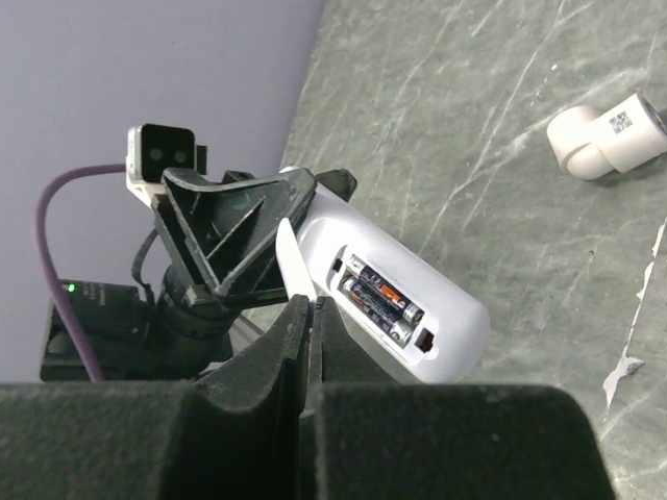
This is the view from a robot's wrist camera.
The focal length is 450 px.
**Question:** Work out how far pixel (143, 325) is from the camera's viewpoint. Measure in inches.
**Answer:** Its depth is about 11.9 in.

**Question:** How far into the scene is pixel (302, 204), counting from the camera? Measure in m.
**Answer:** About 0.222 m.

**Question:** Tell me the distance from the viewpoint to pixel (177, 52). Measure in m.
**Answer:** Somewhere near 0.601 m.

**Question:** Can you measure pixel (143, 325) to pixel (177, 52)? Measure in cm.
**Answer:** About 44.2 cm apart.

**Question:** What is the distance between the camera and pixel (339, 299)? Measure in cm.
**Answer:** The camera is 21.9 cm from pixel (339, 299).

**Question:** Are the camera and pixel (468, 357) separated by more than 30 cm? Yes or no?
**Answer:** no

